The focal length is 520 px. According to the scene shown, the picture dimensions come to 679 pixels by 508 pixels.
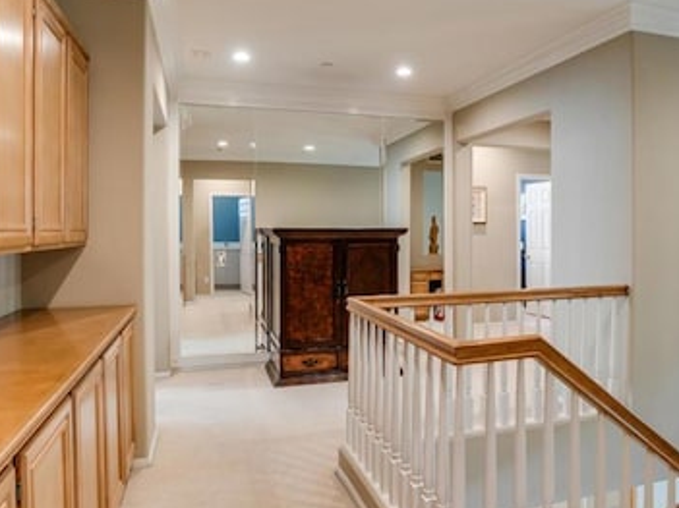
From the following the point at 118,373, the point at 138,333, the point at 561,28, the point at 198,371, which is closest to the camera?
the point at 118,373

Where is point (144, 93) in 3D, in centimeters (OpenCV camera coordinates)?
(-106, -89, 295)

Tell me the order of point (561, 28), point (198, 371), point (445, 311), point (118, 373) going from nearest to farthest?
point (118, 373), point (561, 28), point (445, 311), point (198, 371)

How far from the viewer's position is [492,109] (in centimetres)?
482

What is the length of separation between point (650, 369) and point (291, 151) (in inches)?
154

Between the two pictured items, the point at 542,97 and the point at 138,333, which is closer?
the point at 138,333

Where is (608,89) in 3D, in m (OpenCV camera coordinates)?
(1.86, -1.14, 3.42)

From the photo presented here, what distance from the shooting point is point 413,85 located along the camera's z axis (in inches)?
202

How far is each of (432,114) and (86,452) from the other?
4728 millimetres

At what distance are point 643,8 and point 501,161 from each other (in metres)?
2.90

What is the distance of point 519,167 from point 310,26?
3440 millimetres

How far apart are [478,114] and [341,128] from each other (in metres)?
1.47

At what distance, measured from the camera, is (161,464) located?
312 centimetres

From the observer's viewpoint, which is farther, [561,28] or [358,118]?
[358,118]

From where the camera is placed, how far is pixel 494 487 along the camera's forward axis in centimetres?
171

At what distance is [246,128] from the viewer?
213 inches

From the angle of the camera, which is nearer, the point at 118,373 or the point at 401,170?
the point at 118,373

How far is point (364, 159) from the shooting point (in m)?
5.79

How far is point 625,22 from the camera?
3188 millimetres

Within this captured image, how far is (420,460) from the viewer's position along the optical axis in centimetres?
206

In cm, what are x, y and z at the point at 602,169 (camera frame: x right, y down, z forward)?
(186, -60, 350)

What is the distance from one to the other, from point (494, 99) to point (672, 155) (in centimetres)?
185

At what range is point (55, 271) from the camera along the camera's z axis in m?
2.90
